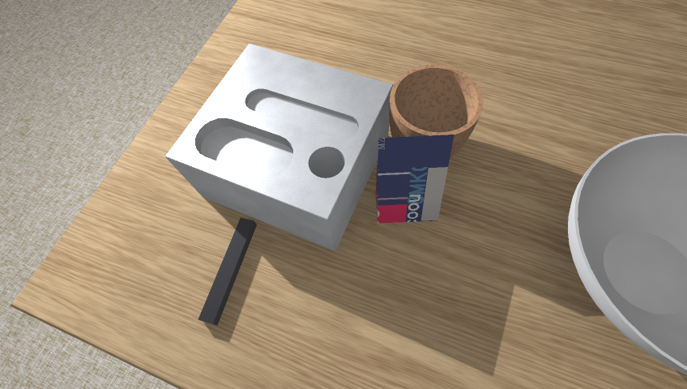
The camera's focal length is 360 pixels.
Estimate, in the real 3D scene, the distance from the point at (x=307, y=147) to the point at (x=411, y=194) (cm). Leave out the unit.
9.1

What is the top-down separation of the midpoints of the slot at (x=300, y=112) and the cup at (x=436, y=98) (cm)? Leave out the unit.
10.6

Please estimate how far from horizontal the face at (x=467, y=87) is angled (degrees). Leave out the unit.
88

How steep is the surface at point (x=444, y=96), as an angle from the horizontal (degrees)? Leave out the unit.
83

